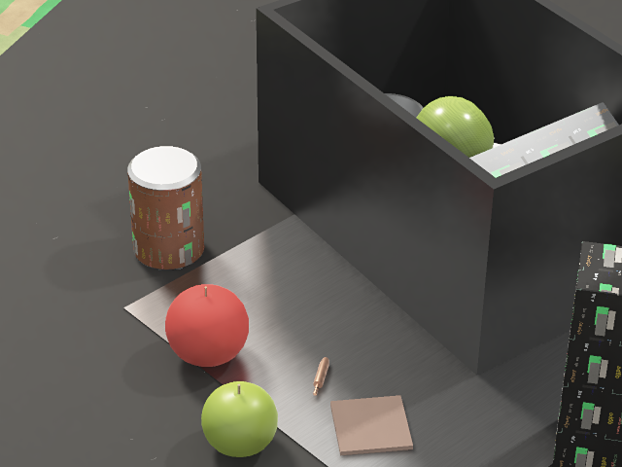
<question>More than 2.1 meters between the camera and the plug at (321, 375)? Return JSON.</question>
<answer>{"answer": false}</answer>
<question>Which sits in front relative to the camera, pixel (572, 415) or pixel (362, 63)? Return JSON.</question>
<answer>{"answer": "pixel (572, 415)"}</answer>
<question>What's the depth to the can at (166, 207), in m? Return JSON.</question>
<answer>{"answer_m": 1.68}</answer>
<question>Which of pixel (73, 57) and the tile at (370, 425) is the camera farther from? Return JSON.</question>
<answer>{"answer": "pixel (73, 57)"}</answer>
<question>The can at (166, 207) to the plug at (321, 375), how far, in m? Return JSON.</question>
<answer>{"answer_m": 0.24}</answer>
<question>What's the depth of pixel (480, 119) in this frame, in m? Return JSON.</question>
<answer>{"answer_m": 1.63}</answer>
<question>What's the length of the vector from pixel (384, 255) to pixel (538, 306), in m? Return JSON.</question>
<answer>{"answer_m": 0.17}</answer>
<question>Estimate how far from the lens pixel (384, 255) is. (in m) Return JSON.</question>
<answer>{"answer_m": 1.67}</answer>
